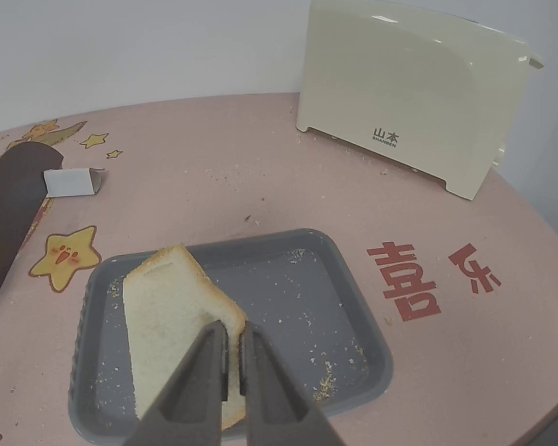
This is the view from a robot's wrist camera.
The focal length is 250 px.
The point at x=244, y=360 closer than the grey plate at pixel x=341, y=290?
Yes
